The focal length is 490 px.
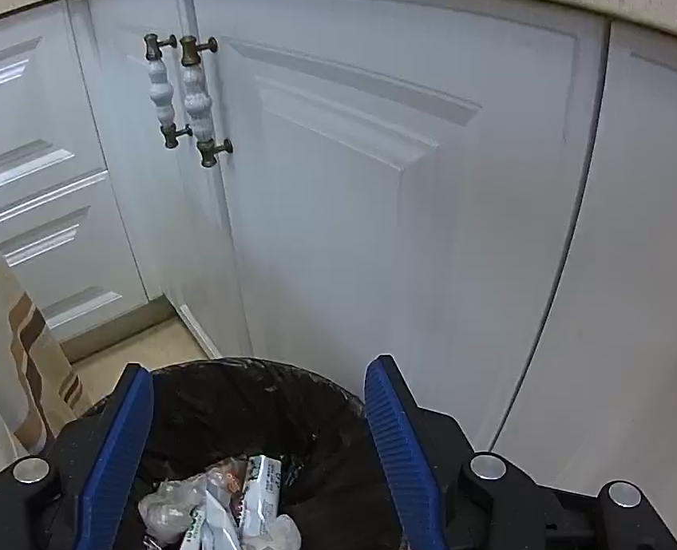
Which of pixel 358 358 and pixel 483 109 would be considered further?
pixel 358 358

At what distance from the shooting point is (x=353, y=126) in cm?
26.9

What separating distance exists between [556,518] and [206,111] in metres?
0.373

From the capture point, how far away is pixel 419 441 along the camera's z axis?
89 millimetres

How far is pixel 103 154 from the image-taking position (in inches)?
29.00

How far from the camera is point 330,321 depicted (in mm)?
392

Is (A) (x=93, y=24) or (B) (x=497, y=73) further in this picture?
(A) (x=93, y=24)

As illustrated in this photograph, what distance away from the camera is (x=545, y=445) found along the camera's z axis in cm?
24.3

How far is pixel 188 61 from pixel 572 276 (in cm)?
30.7

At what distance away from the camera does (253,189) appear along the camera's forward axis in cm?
40.5

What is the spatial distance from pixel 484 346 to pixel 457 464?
0.183 m

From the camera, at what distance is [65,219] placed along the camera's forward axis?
747 mm

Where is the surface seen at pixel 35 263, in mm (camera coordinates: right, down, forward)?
(-529, -17, 745)

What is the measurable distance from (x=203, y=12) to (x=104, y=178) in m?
0.516

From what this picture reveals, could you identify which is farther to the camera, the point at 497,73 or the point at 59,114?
the point at 59,114

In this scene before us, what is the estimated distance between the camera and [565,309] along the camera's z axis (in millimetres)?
204

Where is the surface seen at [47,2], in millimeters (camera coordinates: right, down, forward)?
(-412, -403, 544)

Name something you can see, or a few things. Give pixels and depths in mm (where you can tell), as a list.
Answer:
- clear plastic bag [172,507]
- black liner [331,403]: 371 mm
